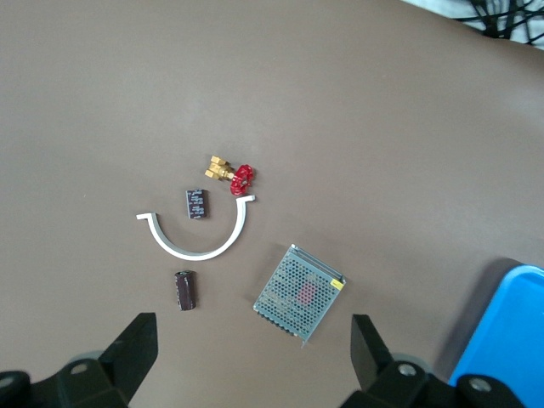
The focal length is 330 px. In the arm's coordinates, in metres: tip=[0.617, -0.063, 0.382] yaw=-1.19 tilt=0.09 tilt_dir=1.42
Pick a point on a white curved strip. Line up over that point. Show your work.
White curved strip: pixel (163, 241)
Going straight down, the gripper lands at: (288, 235)
Error right in the picture ≈ -0.207 m
Error up in the picture ≈ -0.006 m
Picture right, in the arm's axes = (cos(yaw), sin(yaw)) = (cos(-1.19), sin(-1.19)) = (0.372, -0.928)
Picture up, in the arm's axes = (-sin(yaw), cos(yaw)) = (0.928, 0.372)
Move = error right × picture right + error up × picture up = -0.207 × (0.372, -0.928) + (-0.006) × (0.928, 0.372) = (-0.083, 0.190) m
Goal = tip + move = (0.617, -0.063) + (-0.083, 0.190) = (0.534, 0.127) m
Distance to move = √((-0.083)² + 0.190²) = 0.207 m
Lined up to begin with (within 0.02 m)? 0.207 ≥ 0.02, so no
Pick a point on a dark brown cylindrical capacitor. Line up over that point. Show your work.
Dark brown cylindrical capacitor: pixel (185, 282)
Going straight down, the gripper lands at: (288, 235)
Error right in the picture ≈ -0.172 m
Error up in the picture ≈ -0.074 m
Picture right, in the arm's axes = (cos(yaw), sin(yaw)) = (cos(-1.19), sin(-1.19)) = (0.372, -0.928)
Picture up, in the arm's axes = (-sin(yaw), cos(yaw)) = (0.928, 0.372)
Move = error right × picture right + error up × picture up = -0.172 × (0.372, -0.928) + (-0.074) × (0.928, 0.372) = (-0.133, 0.132) m
Goal = tip + move = (0.617, -0.063) + (-0.133, 0.132) = (0.484, 0.069) m
Distance to move = √((-0.133)² + 0.132²) = 0.187 m
Lined up to begin with (within 0.02 m)? 0.187 ≥ 0.02, so no
